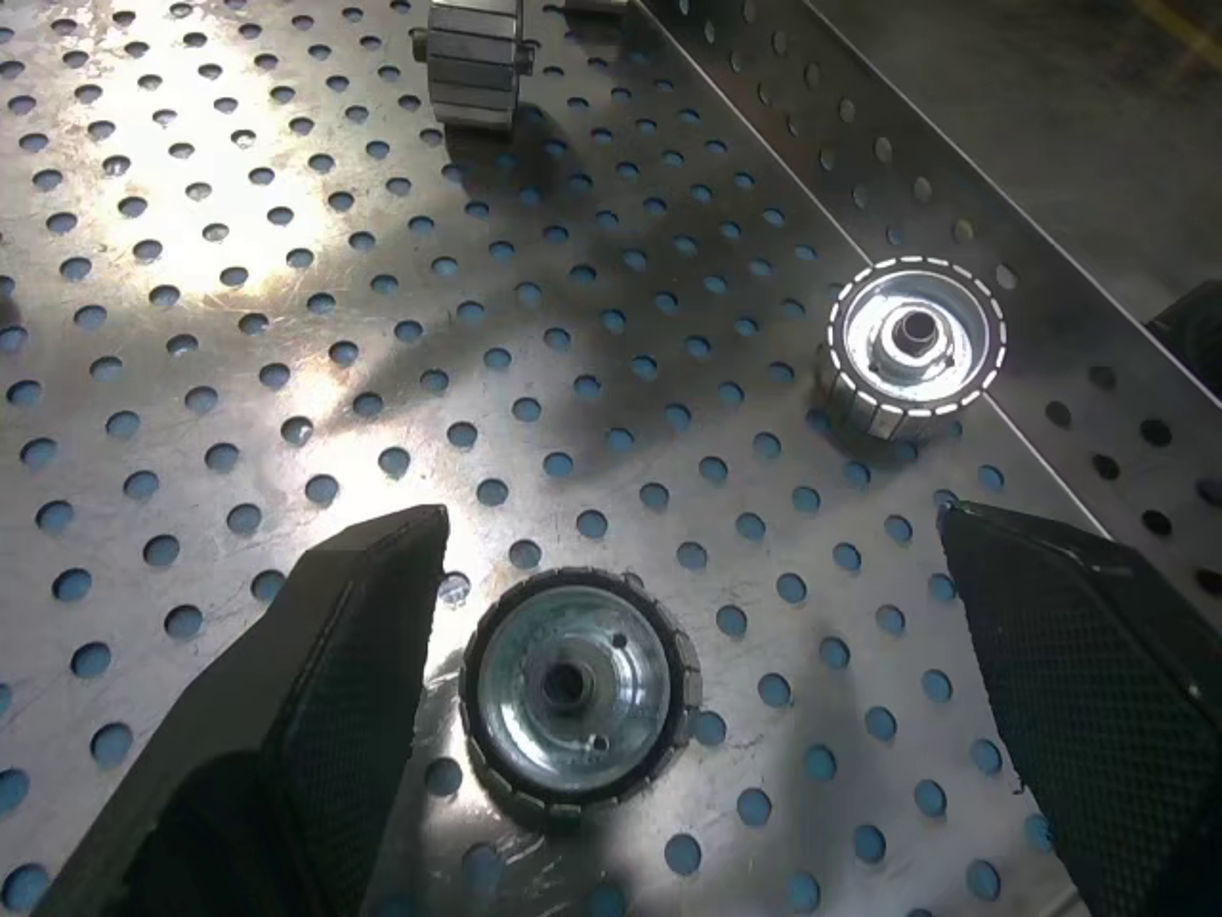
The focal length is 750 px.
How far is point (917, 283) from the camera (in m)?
0.179
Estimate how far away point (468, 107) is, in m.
0.204
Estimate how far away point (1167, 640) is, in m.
0.066
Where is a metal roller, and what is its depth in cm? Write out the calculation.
Pixel: (913, 348)
Opposite edges: (876, 437), (947, 261)
Apparent span = sqrt((947 - 876)^2 + (437 - 261)^2) = 190 px
Actual span: about 4.5 cm
Depth = focal length * actual span / apparent span = 750 * 4.5 / 190 = 17.8 cm
